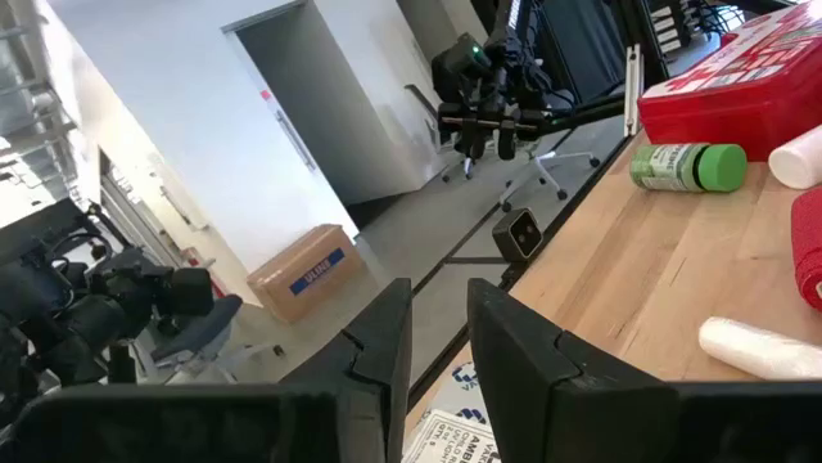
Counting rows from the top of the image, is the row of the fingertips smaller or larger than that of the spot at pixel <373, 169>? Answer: The row number is larger for the fingertips.
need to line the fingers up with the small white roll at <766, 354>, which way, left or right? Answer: I'm going with right.
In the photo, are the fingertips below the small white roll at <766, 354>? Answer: No.
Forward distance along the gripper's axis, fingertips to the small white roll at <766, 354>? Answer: Approx. 3.7in.
